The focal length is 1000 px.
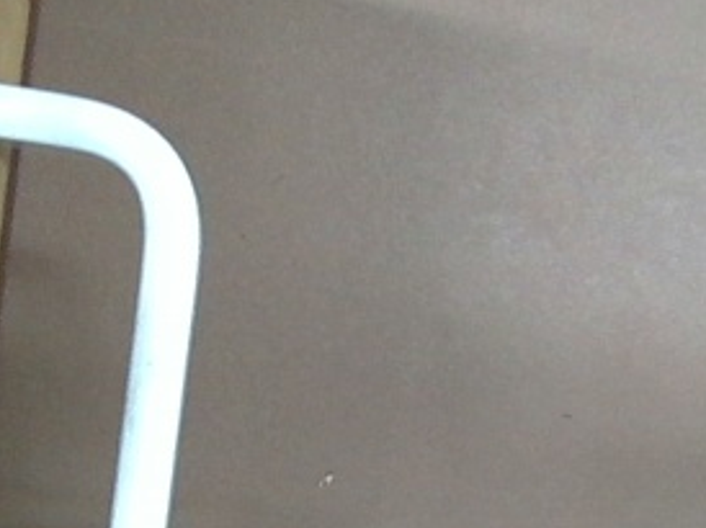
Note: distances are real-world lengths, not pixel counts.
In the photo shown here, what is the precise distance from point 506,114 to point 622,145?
0.04 metres

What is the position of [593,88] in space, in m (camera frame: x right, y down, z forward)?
(0.076, -0.055, 0.311)

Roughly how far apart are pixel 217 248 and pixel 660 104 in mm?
146

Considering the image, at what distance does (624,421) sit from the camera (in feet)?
1.02

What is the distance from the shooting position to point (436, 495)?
305 millimetres

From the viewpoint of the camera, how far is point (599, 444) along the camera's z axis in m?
0.31

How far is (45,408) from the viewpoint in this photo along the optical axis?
296 mm

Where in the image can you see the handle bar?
(155, 439)

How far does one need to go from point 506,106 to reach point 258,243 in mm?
87

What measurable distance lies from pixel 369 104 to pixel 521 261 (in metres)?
0.07

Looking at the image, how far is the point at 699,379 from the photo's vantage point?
31.2 centimetres

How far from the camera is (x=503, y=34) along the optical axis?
12.15 inches

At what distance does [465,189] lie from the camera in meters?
0.31

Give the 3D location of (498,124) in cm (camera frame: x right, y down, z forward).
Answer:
(4.6, -4.3, 30.8)

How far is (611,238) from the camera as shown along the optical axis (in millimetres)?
311
